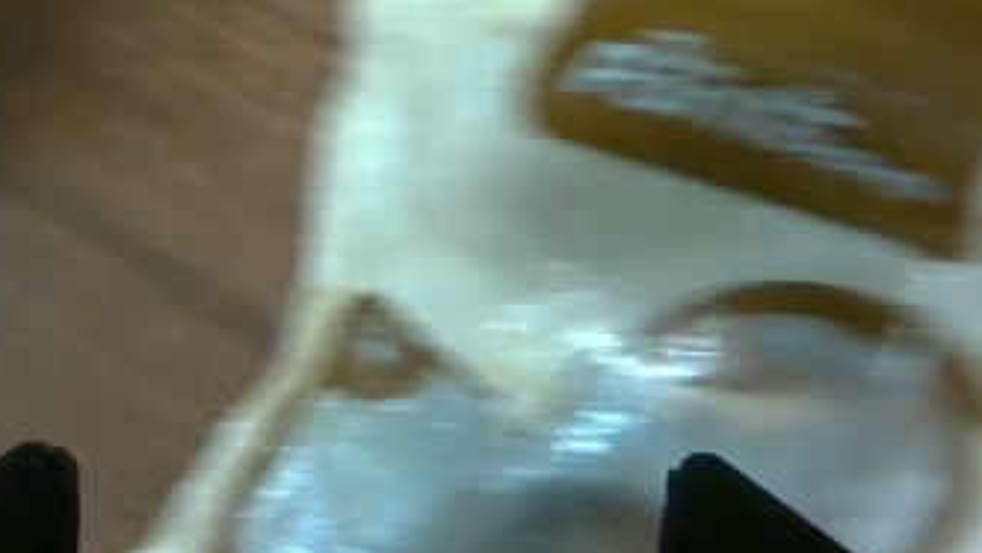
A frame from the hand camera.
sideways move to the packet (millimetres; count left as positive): -68
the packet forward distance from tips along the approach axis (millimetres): 61
